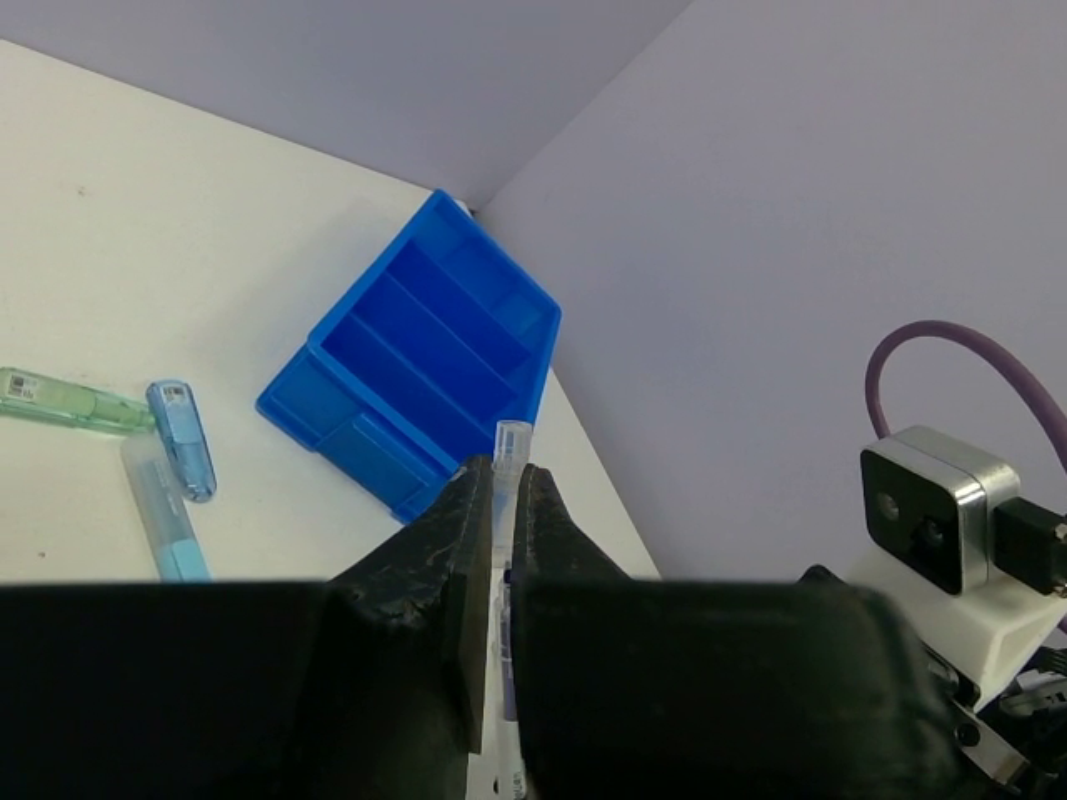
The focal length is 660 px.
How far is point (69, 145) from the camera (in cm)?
48.4
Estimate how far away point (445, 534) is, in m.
0.099
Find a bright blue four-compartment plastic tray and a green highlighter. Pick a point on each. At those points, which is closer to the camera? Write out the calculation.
Bright blue four-compartment plastic tray: pixel (430, 350), depth: about 63.1 cm
Green highlighter: pixel (30, 395), depth: about 36.0 cm
Comparison: 36.0 < 63.1
Closer to the camera: green highlighter
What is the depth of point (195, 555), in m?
0.378
